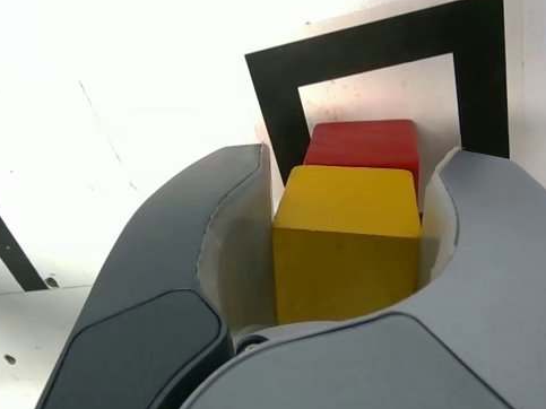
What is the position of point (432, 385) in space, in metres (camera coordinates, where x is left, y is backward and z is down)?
(-0.019, -0.054, 0.022)

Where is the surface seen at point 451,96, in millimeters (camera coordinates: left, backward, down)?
(-71, -175, -43)

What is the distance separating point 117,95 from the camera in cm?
20.0

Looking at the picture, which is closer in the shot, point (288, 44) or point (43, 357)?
point (288, 44)

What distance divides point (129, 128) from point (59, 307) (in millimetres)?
149

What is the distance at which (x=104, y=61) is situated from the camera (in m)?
0.192

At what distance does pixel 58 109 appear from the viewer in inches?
8.23

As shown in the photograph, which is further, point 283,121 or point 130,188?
point 130,188

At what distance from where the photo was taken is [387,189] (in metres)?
0.133

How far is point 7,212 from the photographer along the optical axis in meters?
0.251

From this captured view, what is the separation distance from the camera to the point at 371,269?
0.120 metres

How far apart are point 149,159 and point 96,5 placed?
7.2 cm

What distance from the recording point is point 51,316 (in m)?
0.294

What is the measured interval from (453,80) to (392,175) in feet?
0.203

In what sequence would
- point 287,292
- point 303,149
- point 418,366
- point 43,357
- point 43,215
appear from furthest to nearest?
1. point 43,357
2. point 43,215
3. point 303,149
4. point 287,292
5. point 418,366

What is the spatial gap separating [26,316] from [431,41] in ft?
0.978

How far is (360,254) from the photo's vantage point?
119 mm

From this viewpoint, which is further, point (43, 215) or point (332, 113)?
point (43, 215)

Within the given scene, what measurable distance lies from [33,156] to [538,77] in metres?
0.235

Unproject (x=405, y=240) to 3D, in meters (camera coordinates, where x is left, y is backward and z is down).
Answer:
(-0.034, -0.114, 0.009)

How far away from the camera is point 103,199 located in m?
0.233

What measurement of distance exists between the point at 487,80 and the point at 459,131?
0.023 meters

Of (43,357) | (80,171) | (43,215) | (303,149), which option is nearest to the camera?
(303,149)
